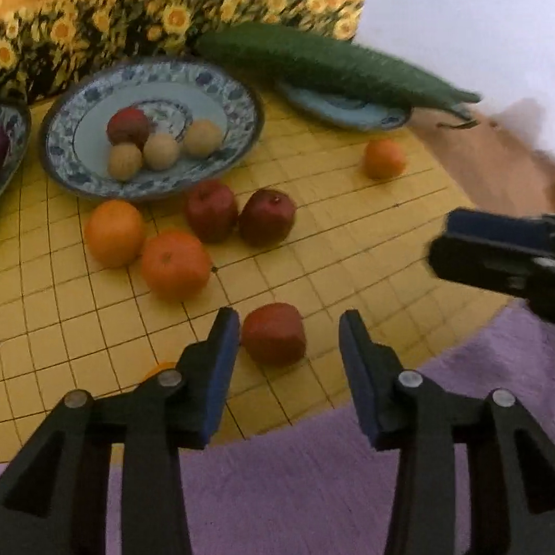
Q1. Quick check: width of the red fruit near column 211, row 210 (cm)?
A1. about 2.8 cm

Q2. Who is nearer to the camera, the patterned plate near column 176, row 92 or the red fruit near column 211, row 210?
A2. the red fruit

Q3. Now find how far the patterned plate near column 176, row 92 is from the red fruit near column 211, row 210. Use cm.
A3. about 14.6 cm

